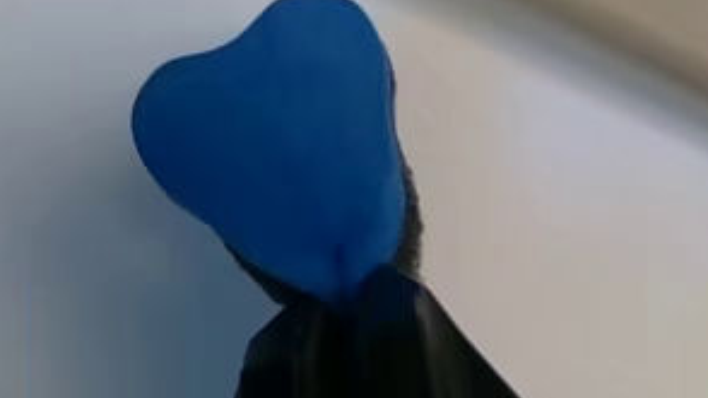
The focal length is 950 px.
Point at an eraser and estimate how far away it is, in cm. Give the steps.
Position in the image: (280, 133)
Opposite edges: (194, 215), (393, 101)
Size in pixels = √((393 − 194)² + (215 − 101)²) = 229 px
Actual size ≈ 3.1 cm
Distance from the camera = focal length × actual size / size in pixels = 950 × 3.1 / 229 = 12.9 cm
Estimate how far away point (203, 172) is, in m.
0.130
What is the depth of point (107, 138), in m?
0.227
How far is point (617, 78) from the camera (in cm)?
20.3
